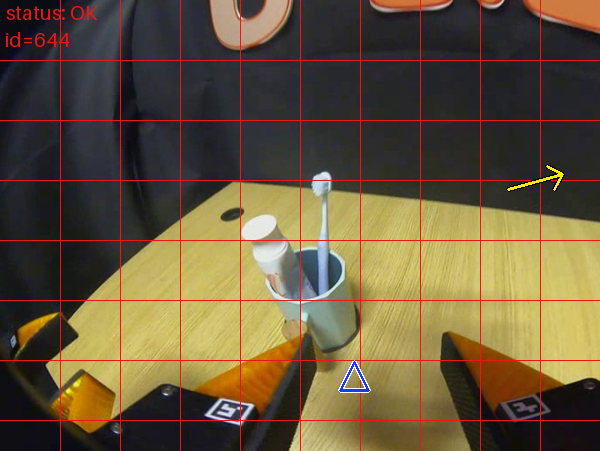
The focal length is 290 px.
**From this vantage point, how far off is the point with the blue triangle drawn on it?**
Roughly 22.6 centimeters.

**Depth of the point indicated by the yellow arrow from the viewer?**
Roughly 25.4 centimeters.

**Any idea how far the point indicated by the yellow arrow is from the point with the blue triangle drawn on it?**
Roughly 40.0 centimeters.

